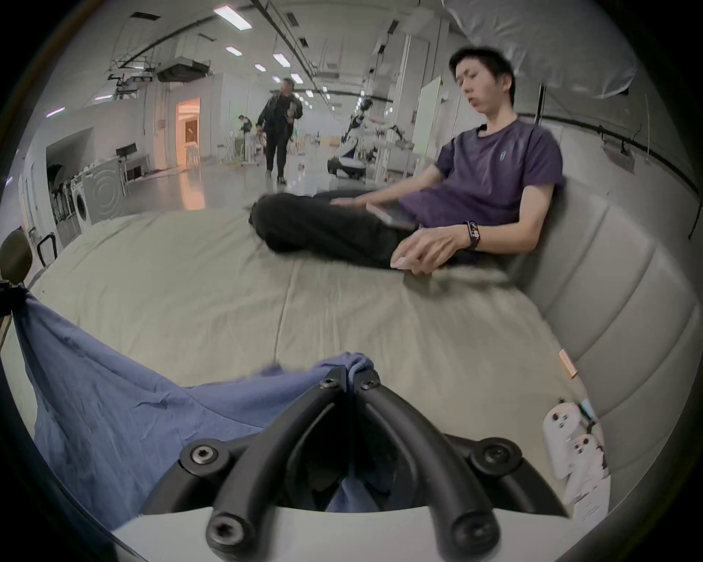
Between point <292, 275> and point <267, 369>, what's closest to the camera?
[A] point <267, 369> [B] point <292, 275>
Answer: A
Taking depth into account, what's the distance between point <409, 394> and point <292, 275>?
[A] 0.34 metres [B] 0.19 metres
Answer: A
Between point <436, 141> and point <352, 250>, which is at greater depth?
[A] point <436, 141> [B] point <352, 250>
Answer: A
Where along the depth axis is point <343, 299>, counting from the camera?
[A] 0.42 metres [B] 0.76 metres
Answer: A
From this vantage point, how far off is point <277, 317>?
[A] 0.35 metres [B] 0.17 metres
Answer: A
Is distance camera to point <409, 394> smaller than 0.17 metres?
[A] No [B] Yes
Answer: A
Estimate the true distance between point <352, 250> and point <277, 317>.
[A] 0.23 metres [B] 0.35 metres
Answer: A
